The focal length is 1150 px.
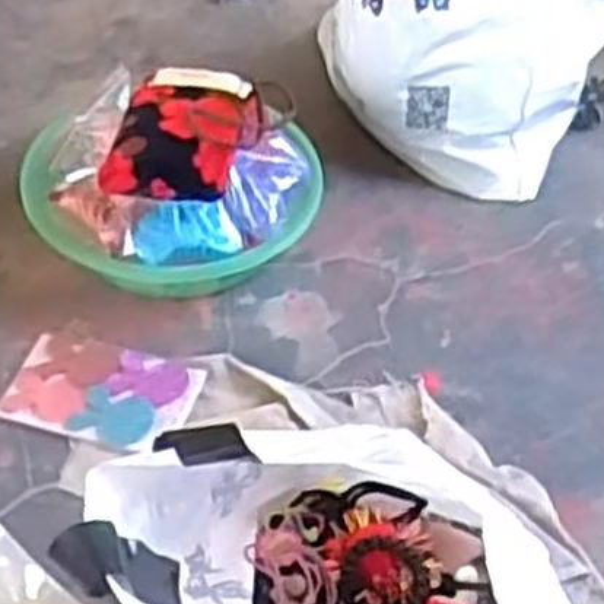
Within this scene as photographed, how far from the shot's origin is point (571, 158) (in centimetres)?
113.7

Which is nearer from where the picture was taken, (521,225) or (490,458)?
(490,458)

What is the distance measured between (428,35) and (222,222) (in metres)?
0.268

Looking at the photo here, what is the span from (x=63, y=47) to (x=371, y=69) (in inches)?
14.25

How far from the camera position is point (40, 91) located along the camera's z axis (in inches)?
46.86

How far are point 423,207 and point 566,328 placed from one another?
19.1 centimetres

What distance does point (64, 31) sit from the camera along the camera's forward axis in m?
1.260

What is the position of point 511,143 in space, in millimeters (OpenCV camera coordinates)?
(194, -144, 1088)

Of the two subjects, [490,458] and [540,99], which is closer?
[490,458]

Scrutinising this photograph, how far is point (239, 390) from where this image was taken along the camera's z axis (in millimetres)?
898

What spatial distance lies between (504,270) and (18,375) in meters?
0.428

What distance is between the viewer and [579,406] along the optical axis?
91.7cm

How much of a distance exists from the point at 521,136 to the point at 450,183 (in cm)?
7.8

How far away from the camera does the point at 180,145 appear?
0.888 meters

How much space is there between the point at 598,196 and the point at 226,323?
0.390m

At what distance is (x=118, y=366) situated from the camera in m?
0.905

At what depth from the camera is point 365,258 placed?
3.357 feet

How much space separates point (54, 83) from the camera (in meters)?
1.202

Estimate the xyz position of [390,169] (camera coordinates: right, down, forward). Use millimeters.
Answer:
(85, -125, 1133)

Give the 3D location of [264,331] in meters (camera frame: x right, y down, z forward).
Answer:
(-0.031, 0.026, 0.959)
